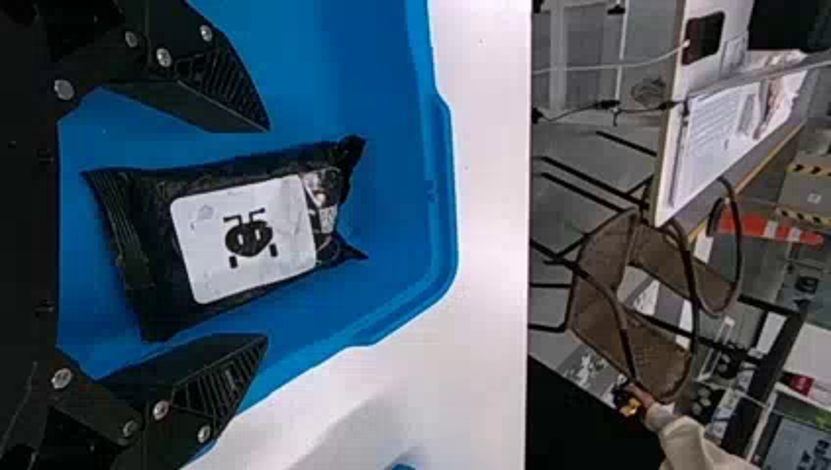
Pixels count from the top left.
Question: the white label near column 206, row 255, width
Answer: 6.7 centimeters

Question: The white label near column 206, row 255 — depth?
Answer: 20.6 centimeters

